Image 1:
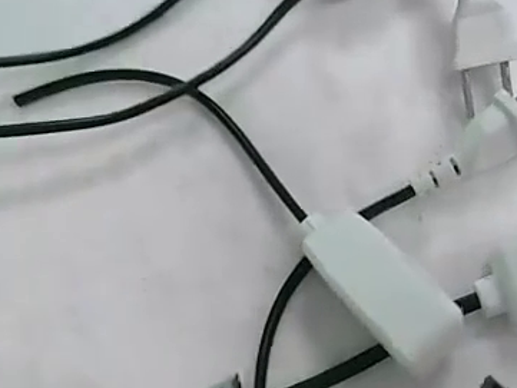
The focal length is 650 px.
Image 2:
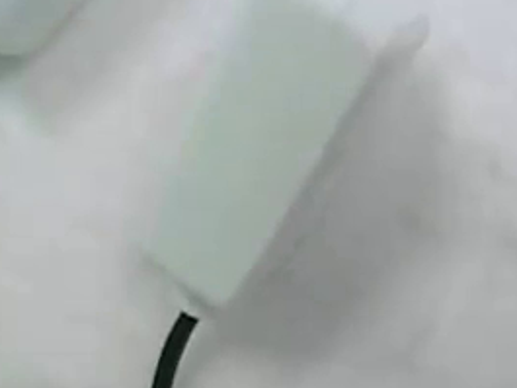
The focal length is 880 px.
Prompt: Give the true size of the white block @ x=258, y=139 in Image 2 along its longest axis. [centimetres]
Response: 4.7 centimeters

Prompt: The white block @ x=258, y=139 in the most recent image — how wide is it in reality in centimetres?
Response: 2.0 centimeters

